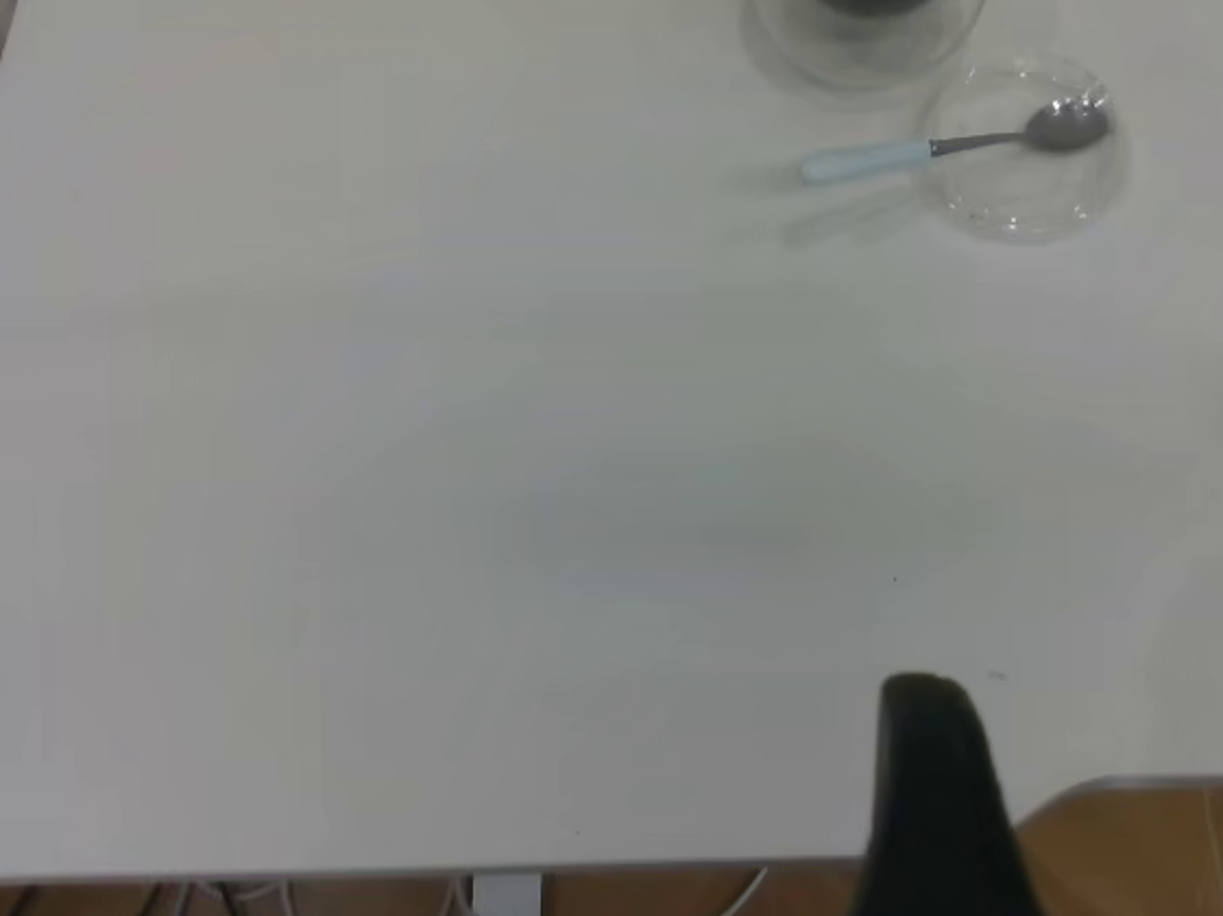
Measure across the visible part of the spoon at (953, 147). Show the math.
Actual size: about 13.2 cm
Edge pixels: (804, 177), (1107, 117)
Size in pixels = sqrt((1107 - 804)^2 + (177 - 117)^2) = 309 px
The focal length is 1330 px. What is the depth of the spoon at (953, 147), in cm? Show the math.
Depth = focal length * actual size / size in pixels = 1330 * 13.2 / 309 = 56.8 cm
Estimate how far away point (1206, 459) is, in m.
0.51
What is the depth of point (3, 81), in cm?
59.3
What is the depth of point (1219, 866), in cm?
122.9
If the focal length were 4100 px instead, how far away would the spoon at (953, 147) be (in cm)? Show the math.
Depth = focal length * actual size / size in pixels = 4100 * 13.2 / 309 = 175.1 cm
